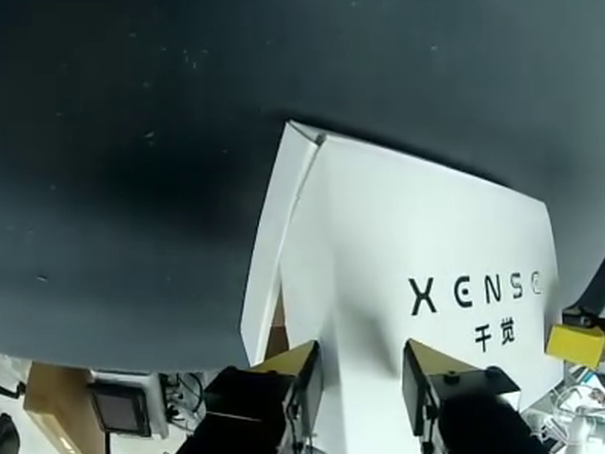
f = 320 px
How far off is the spot at (372, 22) from whoever took this picture? [inches]
Answer: 5.6
how far away is the spot at (392, 425) from the camera in this shot
[inches]
Answer: 4.3
Is the spot at (244, 223) at a shallower depth than the spot at (334, 444)? Reply YES or NO.
Answer: NO
What is the range offset of the spot at (256, 252) behind the spot at (252, 104)? [inches]
Answer: 1.1
How far away from the viewer does the spot at (462, 186) sit? [inches]
Answer: 6.1
